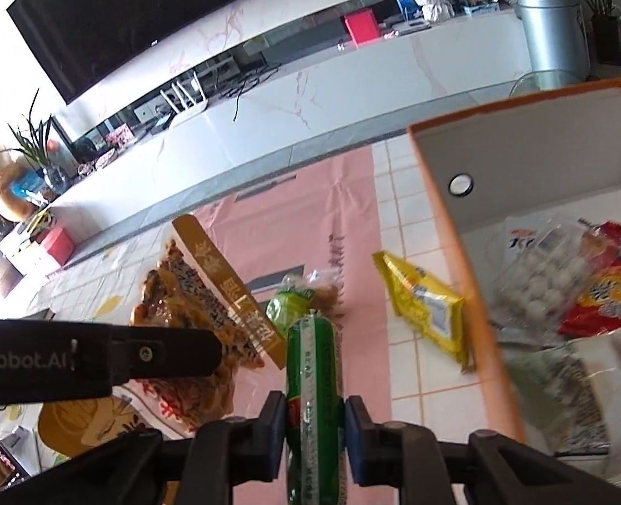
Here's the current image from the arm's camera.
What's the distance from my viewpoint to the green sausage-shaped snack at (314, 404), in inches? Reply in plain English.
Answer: The green sausage-shaped snack at (314, 404) appears at a camera distance of 4.8 inches.
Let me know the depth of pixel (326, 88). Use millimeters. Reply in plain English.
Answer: From the lens, pixel (326, 88) is about 1609 millimeters away.
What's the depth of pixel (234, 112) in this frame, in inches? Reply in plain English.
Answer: Pixel (234, 112) is at a depth of 65.9 inches.
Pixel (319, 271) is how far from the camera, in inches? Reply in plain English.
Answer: In this image, the depth of pixel (319, 271) is roughly 16.1 inches.
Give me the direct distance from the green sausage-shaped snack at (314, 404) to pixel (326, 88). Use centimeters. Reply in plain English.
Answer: Going straight from the green sausage-shaped snack at (314, 404) to pixel (326, 88) covers 165.2 centimeters.
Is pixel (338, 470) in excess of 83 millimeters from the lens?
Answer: yes
